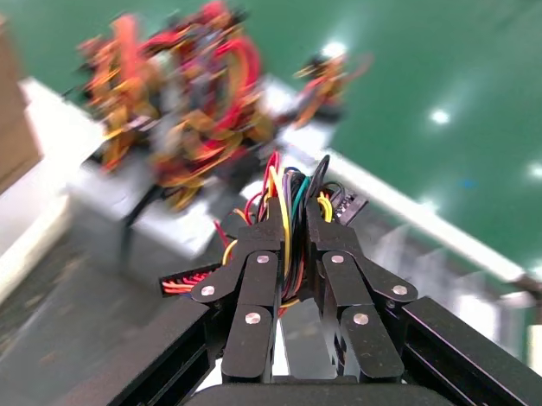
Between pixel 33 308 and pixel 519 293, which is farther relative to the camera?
pixel 519 293

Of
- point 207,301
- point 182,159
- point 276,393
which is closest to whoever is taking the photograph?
point 276,393

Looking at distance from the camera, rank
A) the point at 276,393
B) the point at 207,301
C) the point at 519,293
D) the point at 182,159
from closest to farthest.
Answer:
the point at 276,393 < the point at 207,301 < the point at 182,159 < the point at 519,293

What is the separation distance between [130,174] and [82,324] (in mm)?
177

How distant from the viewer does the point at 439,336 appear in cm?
8.5

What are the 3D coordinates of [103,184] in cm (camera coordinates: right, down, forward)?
(-13.9, -1.5, 31.1)

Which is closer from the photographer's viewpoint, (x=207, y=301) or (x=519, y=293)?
(x=207, y=301)

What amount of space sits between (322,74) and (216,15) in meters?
0.137

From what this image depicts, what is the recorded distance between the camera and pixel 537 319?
20.48 inches

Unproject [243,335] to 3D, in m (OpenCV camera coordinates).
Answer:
(-0.006, 0.029, 0.083)

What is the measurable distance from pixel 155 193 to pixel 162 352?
0.268m

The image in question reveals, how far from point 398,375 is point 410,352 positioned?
2.4 cm

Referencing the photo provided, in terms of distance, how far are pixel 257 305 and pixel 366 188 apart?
467 mm

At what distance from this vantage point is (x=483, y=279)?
0.537m

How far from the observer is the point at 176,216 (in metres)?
0.331

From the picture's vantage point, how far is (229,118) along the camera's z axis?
0.328 meters

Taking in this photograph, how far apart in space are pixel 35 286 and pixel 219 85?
11.02 inches

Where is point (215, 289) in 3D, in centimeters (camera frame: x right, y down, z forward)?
(-1.5, 2.3, 10.0)

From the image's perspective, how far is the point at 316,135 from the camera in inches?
16.63

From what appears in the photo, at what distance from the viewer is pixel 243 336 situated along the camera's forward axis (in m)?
0.083

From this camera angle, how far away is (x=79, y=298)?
0.393m

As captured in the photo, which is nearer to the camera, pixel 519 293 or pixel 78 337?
pixel 78 337

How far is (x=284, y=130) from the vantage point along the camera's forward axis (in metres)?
0.407
